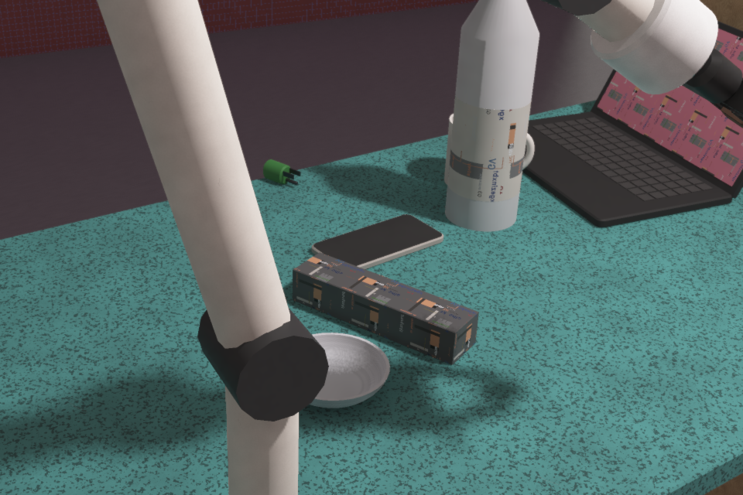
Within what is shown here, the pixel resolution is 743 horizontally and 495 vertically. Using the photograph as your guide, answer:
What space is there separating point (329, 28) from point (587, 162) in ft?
10.380

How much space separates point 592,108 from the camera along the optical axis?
1.547 meters

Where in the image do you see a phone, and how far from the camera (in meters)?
(380,241), 1.159 meters

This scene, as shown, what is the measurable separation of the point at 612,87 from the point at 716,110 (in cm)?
20.3

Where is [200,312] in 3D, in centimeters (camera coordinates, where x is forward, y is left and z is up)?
(102.7, 17.4, -6.6)

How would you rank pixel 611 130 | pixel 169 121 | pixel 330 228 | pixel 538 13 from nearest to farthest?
1. pixel 169 121
2. pixel 330 228
3. pixel 611 130
4. pixel 538 13

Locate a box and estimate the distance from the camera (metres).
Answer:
(385,307), 0.984 metres

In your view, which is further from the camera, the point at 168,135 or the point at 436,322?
the point at 436,322

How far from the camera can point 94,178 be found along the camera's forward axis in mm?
2965

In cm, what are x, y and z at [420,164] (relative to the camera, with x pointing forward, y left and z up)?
(137.6, -6.7, 11.3)

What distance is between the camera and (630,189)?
130.2 cm

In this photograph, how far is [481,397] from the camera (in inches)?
36.35

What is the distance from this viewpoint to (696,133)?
1.373 m

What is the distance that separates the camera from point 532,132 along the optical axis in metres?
1.462

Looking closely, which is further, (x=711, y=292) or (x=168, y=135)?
(x=711, y=292)

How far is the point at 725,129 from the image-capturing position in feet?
4.379

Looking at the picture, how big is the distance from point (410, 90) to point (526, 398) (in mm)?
2911

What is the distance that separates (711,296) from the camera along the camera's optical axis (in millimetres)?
1099

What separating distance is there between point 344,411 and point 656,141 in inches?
29.23
